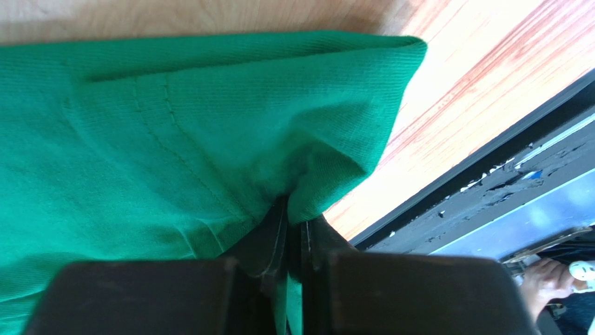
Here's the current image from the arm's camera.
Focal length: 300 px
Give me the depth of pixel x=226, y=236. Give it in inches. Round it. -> 6 in.
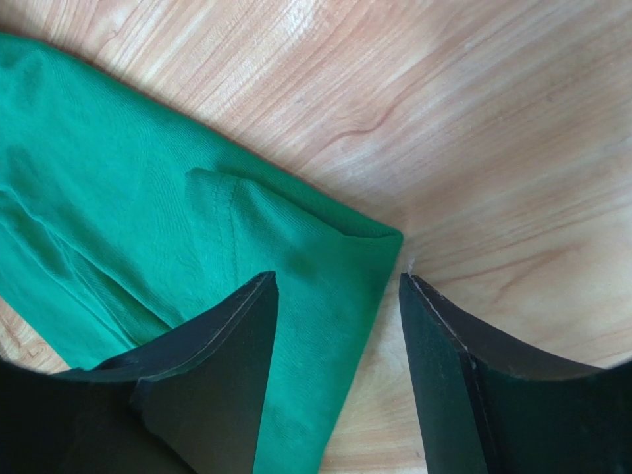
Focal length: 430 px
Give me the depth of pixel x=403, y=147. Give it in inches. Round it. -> 5 in.
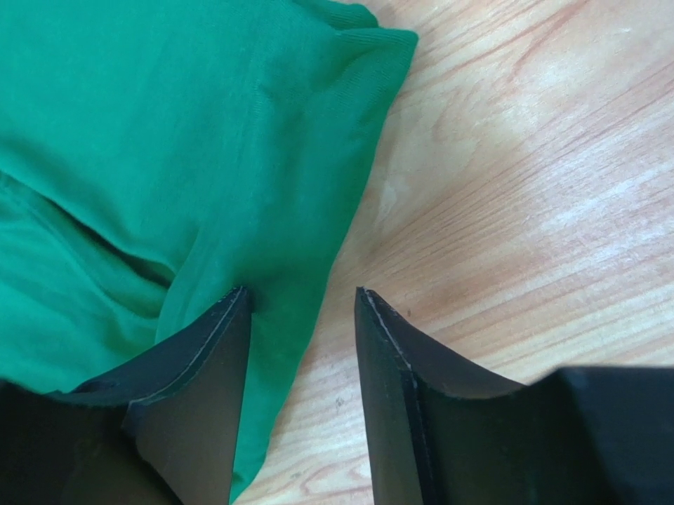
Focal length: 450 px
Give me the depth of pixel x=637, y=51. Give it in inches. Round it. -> 5 in.
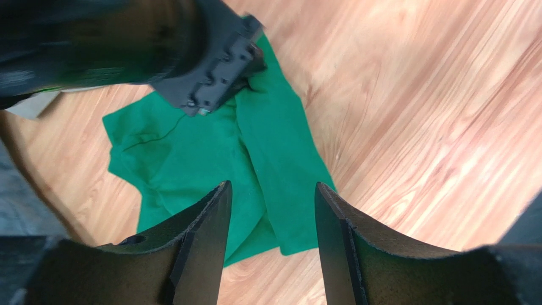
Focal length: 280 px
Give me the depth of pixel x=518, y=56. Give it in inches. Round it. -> 9 in.
